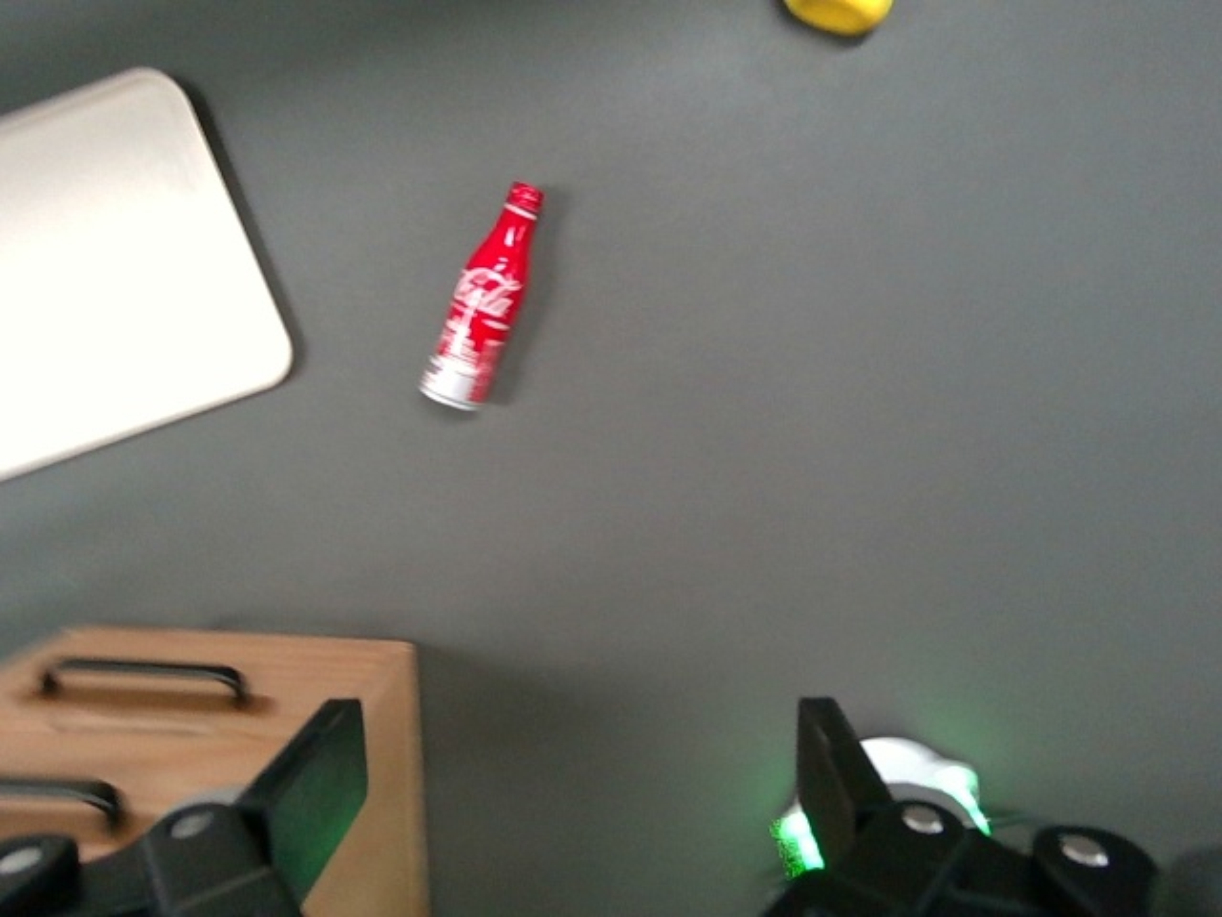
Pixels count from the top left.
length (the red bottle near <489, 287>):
185mm
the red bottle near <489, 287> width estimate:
49mm
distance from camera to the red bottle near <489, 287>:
579mm
